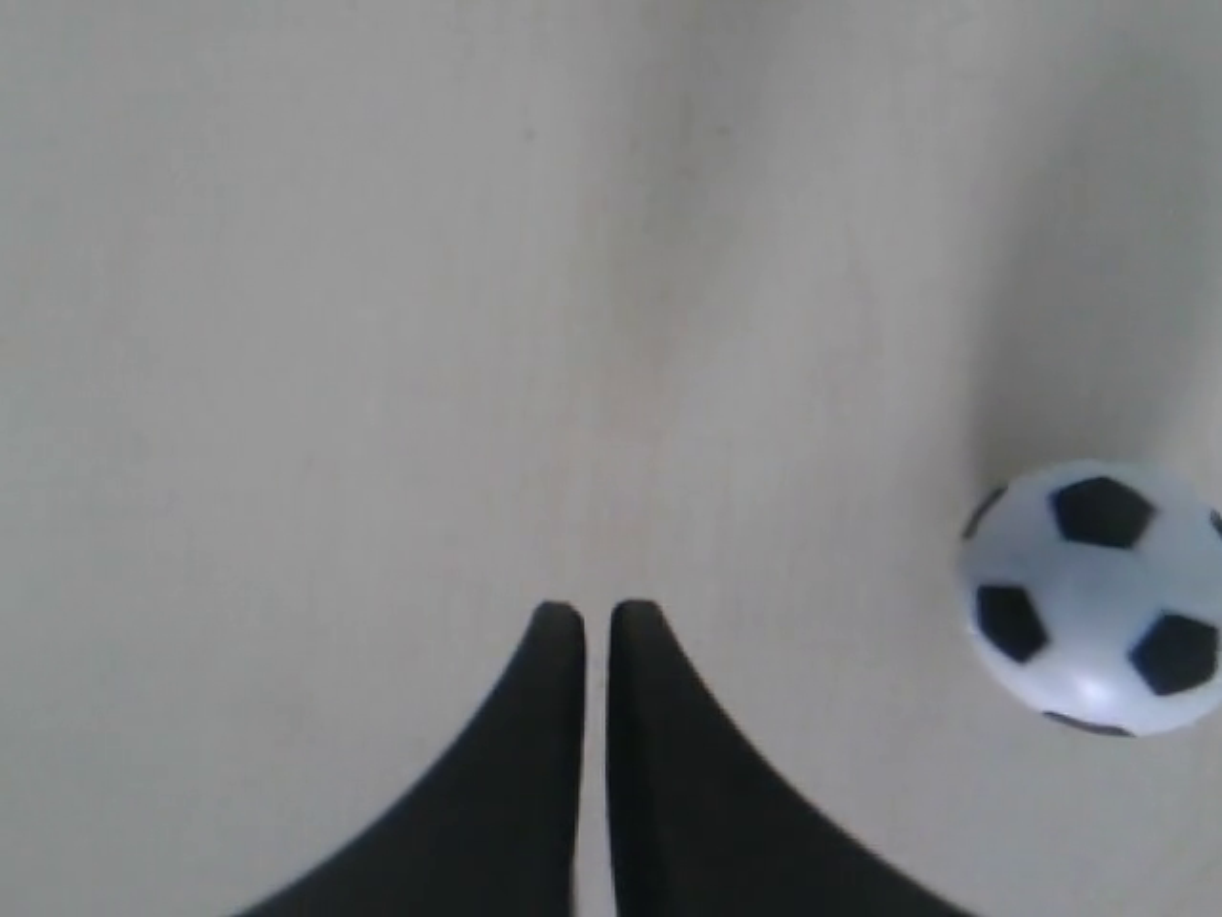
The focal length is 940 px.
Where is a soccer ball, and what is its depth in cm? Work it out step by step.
Pixel: (1095, 597)
Opposite edges: (1089, 461), (1089, 728)
Size in the image = 728 − 461 = 267 px
Physical size ≈ 3.3 cm
Depth = focal length × physical size / size in the image = 940 × 3.3 / 267 = 11.6 cm
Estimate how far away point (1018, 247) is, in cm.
13.7
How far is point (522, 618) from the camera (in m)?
0.145
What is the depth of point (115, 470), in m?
0.143
